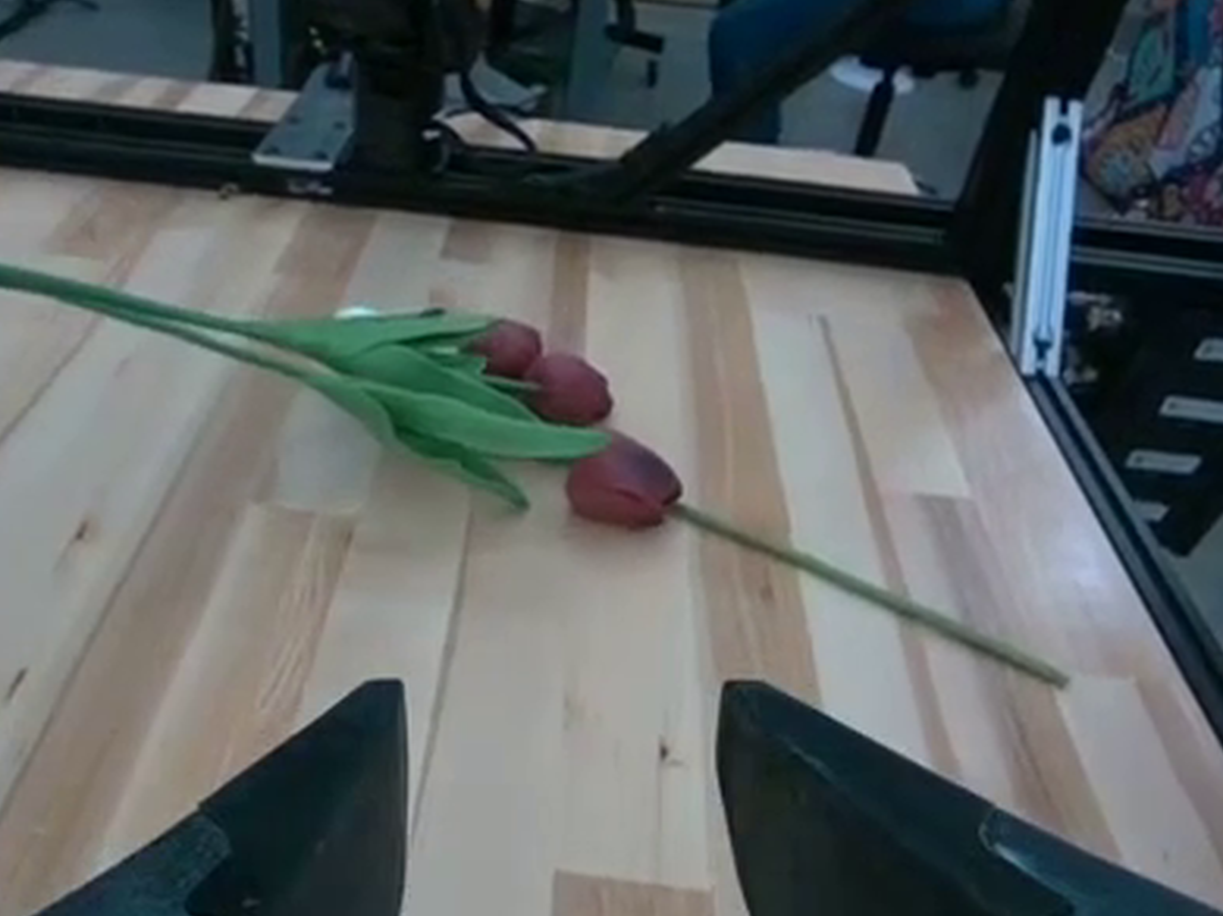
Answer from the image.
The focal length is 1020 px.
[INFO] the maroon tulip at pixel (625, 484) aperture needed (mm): 41
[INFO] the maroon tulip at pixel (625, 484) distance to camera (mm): 416
